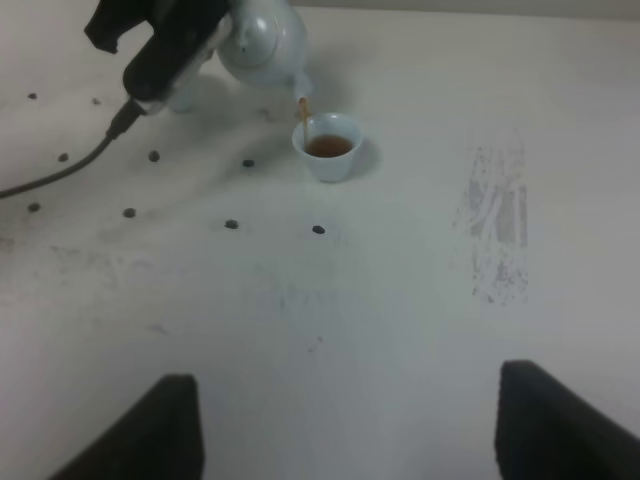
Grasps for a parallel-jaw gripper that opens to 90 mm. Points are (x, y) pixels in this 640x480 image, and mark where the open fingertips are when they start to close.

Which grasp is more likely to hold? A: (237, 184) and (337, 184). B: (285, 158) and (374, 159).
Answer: B

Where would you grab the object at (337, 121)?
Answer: [[283, 163], [376, 156]]

